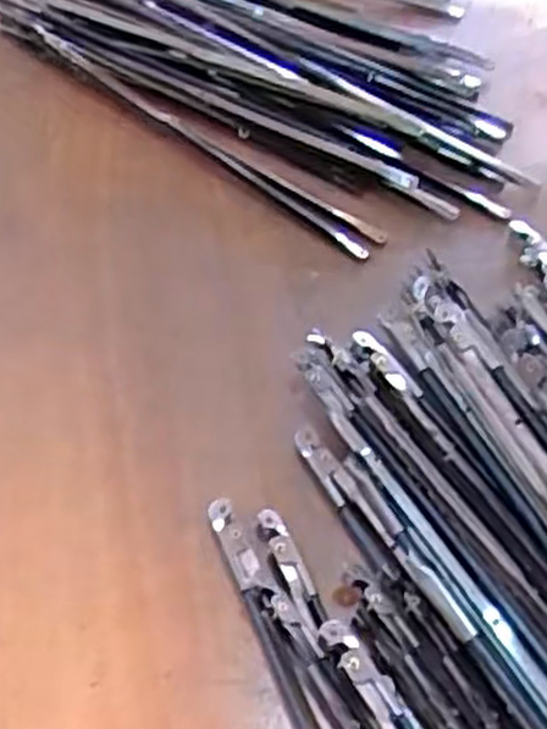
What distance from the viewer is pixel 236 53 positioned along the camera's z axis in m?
0.37

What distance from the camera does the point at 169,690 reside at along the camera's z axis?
22.5 cm

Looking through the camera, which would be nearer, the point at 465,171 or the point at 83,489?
the point at 83,489

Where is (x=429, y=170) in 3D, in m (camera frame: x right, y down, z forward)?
(0.059, -0.072, 0.345)

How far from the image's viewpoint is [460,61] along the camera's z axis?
0.39 metres

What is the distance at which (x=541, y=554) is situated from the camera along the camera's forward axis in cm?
23.2

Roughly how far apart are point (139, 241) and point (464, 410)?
0.13 meters

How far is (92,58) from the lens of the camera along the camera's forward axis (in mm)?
378

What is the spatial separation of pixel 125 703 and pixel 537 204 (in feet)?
0.77

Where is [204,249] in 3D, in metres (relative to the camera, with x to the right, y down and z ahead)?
(-0.023, -0.039, 0.320)

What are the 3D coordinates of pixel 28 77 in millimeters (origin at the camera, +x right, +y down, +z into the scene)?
(-97, -114, 383)

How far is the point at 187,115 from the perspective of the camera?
362 millimetres

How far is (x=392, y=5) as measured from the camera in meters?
0.42

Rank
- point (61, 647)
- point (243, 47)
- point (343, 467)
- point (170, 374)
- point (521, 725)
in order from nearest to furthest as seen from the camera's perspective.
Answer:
point (521, 725), point (61, 647), point (343, 467), point (170, 374), point (243, 47)

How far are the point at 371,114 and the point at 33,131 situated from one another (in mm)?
130

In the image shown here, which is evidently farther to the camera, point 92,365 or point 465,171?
point 465,171

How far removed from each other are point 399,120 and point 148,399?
0.15 metres

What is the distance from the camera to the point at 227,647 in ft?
0.76

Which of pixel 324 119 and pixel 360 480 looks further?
pixel 324 119

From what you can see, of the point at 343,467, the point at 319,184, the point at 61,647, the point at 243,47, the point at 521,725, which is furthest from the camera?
the point at 243,47

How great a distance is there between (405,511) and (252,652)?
5.5 cm

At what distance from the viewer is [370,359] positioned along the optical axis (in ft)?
0.89

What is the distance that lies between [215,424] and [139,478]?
2.9 centimetres
